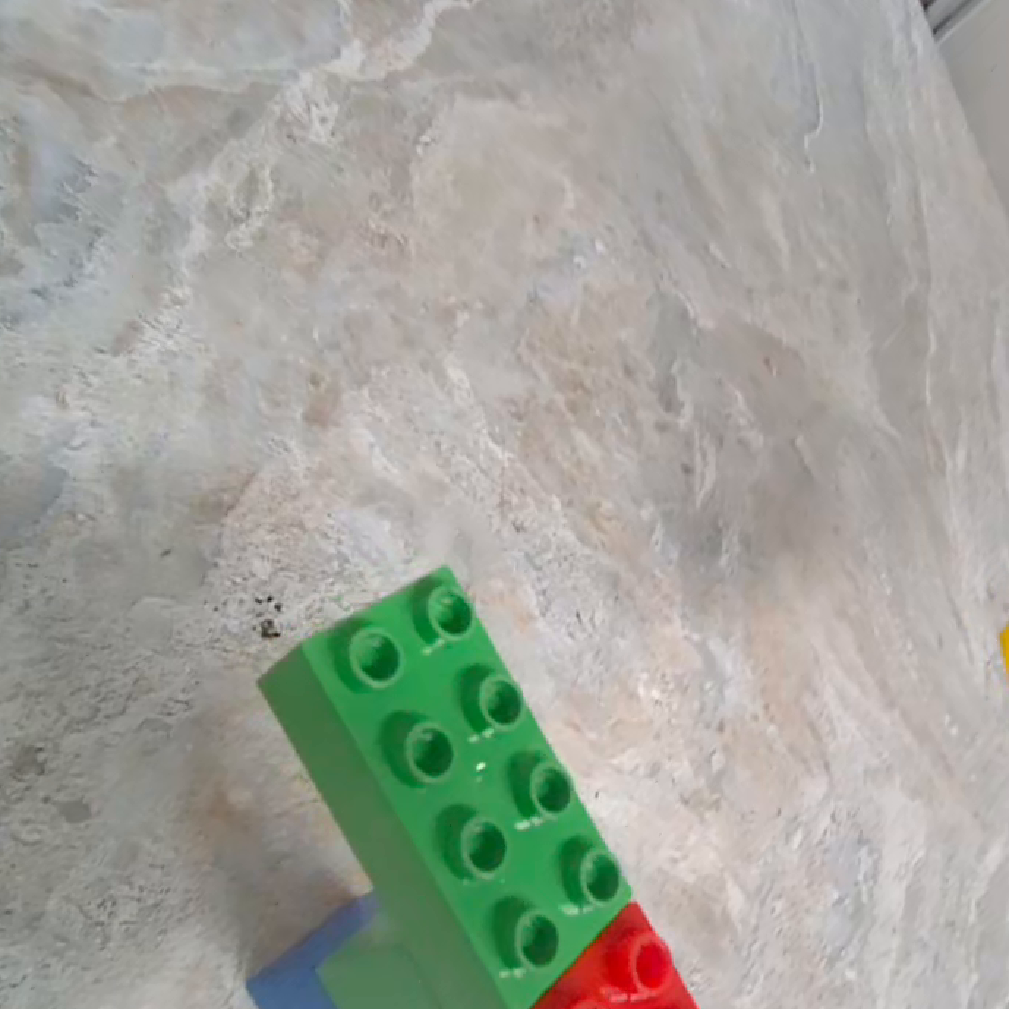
The breadth of the small green brick located at (397, 700) is about 3.3 cm.
Along its longest axis, the small green brick located at (397, 700) measures 5.8 cm.
The depth of the small green brick located at (397, 700) is 14.8 cm.
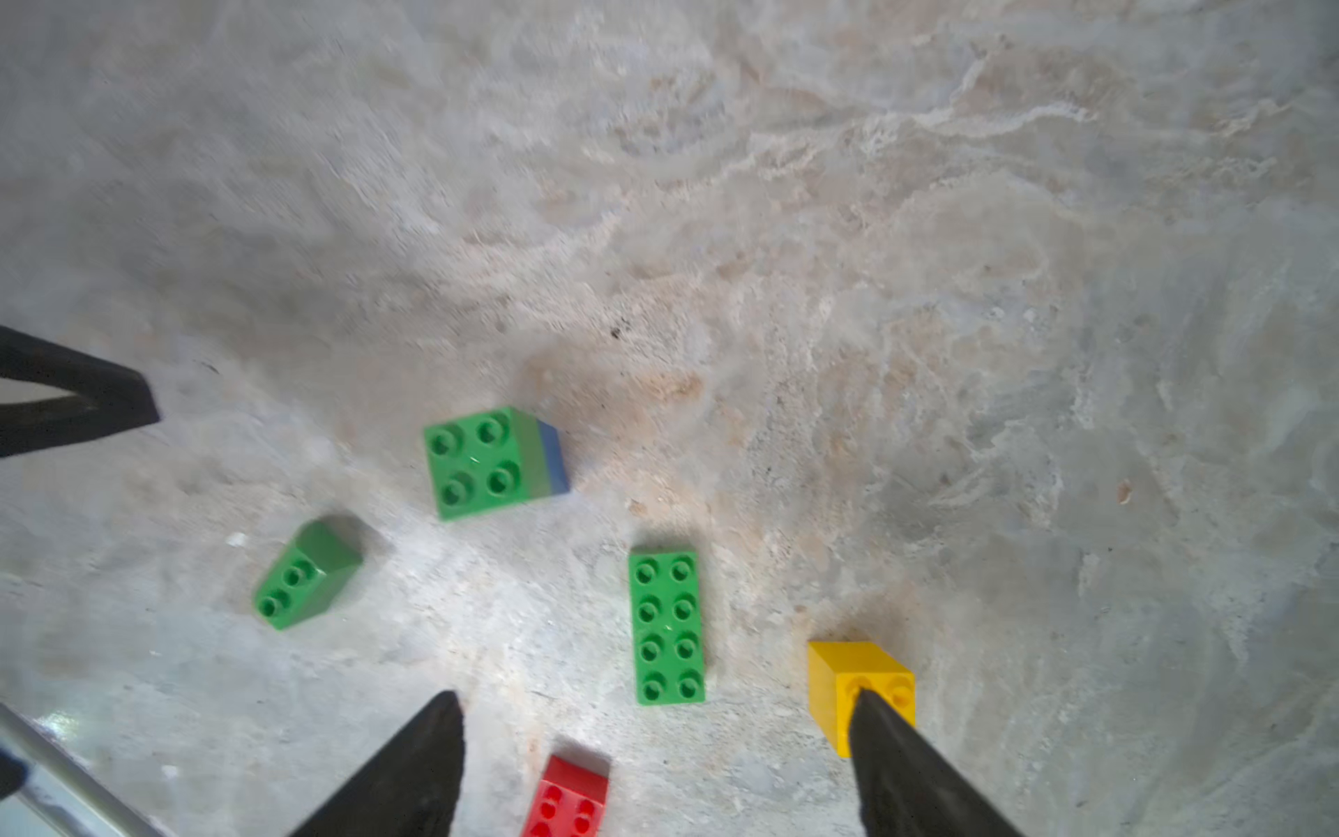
The depth of the small green brick located at (318, 562) is 21.4 cm.
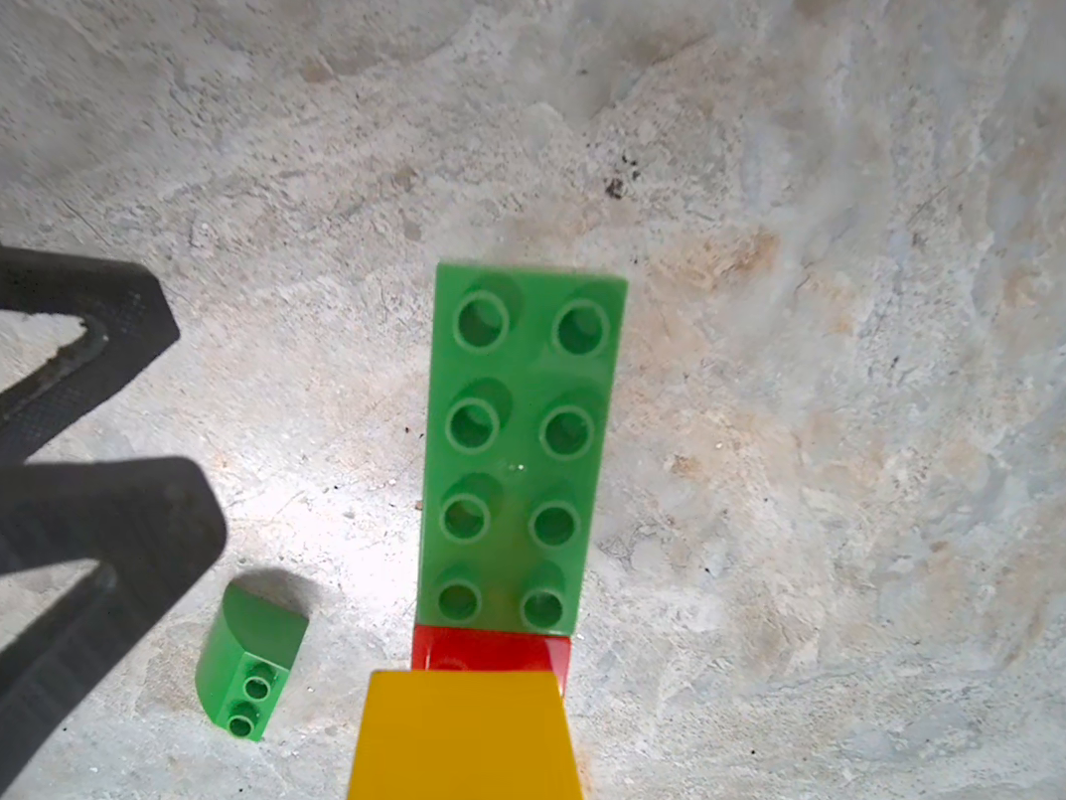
The depth of the green brick located at (524, 327) is 10.8 cm.
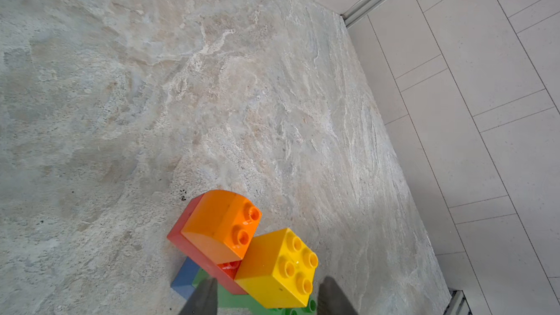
The depth of the yellow toy block located at (278, 264) is 16.3 cm.
